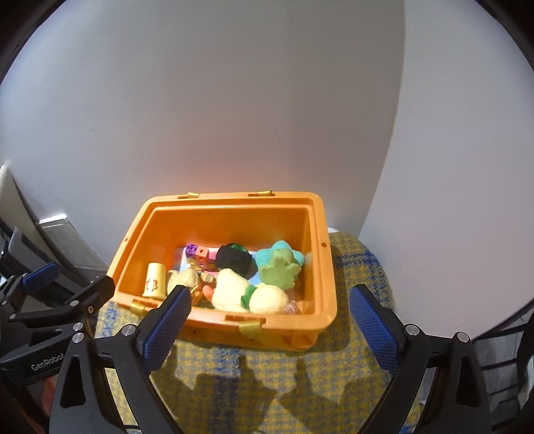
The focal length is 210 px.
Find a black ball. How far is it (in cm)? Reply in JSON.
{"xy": [232, 256], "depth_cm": 31.8}
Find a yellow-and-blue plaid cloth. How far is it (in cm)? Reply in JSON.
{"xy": [327, 388], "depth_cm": 22.3}
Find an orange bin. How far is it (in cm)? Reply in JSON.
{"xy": [254, 220], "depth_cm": 32.0}
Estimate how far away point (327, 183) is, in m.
0.38
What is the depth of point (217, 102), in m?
0.28
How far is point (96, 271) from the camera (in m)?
0.69
